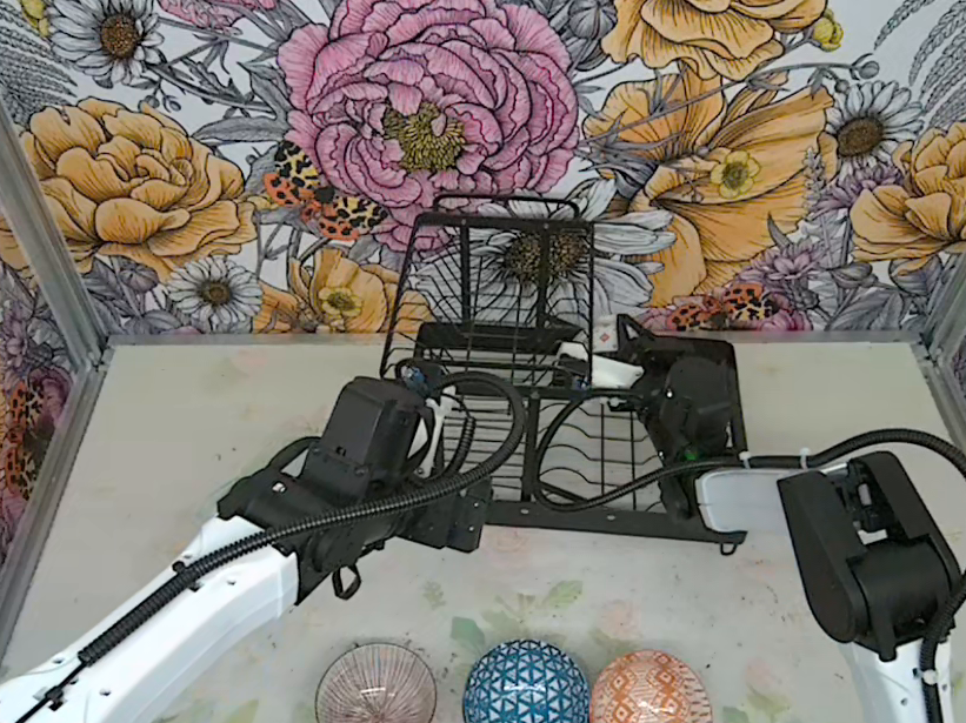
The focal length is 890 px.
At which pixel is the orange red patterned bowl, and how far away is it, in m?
(650, 718), 0.865 m
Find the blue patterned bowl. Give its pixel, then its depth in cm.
(526, 700), 87.4 cm
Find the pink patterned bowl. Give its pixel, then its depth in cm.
(377, 698), 89.6 cm
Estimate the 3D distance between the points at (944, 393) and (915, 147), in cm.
36.0
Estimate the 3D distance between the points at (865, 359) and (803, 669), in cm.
49.8
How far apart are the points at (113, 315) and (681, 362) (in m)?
0.810
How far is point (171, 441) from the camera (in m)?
1.125
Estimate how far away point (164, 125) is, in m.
1.028
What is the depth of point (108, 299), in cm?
122.9
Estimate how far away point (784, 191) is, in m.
1.101
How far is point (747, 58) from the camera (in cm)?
97.5
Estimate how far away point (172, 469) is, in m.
1.103
